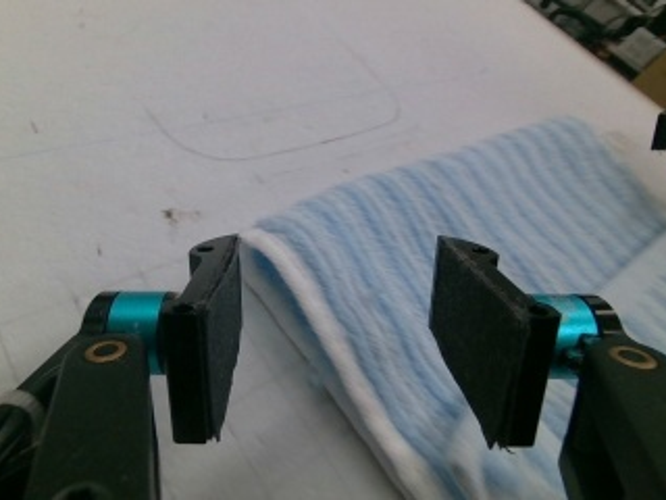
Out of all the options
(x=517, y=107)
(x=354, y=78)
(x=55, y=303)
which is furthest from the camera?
(x=517, y=107)

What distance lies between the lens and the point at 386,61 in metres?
0.302

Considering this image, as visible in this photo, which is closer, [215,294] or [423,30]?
[215,294]

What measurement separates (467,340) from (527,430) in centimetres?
1.9

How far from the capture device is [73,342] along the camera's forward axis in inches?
2.73

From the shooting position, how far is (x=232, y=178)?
173mm

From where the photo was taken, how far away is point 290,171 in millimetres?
190

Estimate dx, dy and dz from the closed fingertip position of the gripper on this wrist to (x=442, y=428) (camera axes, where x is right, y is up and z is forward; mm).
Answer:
(29, -42, 12)

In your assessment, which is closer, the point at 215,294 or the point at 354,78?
the point at 215,294

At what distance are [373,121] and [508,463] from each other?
0.572 feet

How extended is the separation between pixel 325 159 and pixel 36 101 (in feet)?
0.384

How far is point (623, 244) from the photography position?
0.261 meters

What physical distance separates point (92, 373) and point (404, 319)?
115mm

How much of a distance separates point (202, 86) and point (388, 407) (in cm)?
15.8

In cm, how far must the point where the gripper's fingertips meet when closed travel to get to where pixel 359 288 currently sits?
4.7

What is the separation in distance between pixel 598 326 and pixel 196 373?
0.223 ft

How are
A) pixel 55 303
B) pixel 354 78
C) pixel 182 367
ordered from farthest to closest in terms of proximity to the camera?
pixel 354 78
pixel 55 303
pixel 182 367

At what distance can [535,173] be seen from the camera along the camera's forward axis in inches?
10.51

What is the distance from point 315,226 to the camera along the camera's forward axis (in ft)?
0.543

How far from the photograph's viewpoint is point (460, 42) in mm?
398

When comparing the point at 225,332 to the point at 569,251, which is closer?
the point at 225,332

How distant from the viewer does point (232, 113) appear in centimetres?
19.7

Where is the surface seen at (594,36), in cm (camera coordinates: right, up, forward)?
(172.0, 141.7, 313.5)

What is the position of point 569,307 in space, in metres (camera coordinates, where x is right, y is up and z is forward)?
(0.041, -0.010, 0.083)

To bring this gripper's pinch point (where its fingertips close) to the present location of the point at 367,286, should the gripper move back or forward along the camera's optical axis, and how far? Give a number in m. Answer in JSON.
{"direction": "forward", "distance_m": 0.049}

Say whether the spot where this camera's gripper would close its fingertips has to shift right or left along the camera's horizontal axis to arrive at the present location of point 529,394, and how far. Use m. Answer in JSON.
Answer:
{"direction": "right", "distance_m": 0.031}

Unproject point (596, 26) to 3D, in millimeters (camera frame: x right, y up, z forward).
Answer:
(1710, 1465, 3093)
